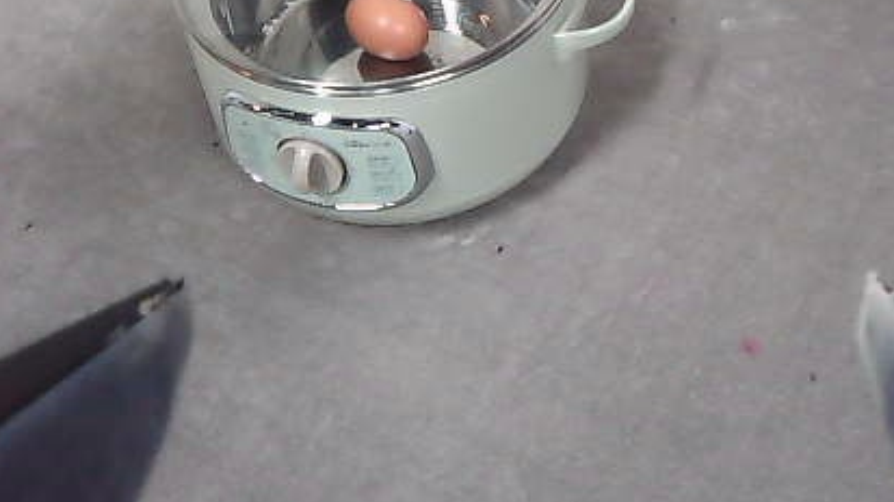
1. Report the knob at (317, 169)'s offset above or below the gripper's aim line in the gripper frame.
5.7 in down
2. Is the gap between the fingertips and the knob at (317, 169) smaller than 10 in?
no
